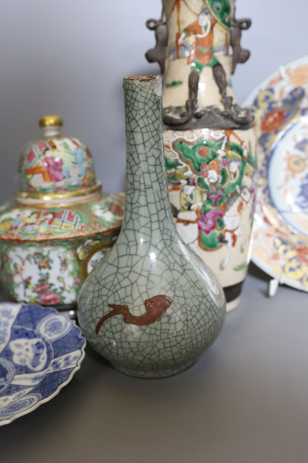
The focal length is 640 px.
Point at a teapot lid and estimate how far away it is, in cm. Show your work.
Location: (56, 168)
Endpoints: (41, 118), (66, 202)
Apparent span = √((66 - 41)² + (202 - 118)²) = 88 px
Physical span ≈ 7.8 cm
Distance = focal length · physical span / apparent span = 640 · 7.8 / 88 = 56.7 cm
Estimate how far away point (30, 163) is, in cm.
56.8
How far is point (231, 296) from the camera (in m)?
0.62
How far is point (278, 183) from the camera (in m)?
0.67
